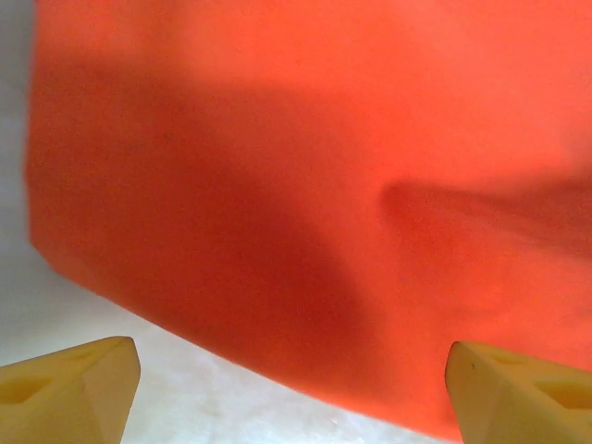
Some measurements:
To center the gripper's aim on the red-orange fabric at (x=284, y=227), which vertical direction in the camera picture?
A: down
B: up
B
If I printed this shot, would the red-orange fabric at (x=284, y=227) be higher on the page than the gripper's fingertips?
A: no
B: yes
B
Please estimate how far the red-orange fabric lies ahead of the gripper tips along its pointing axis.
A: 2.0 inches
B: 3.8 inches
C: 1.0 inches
A
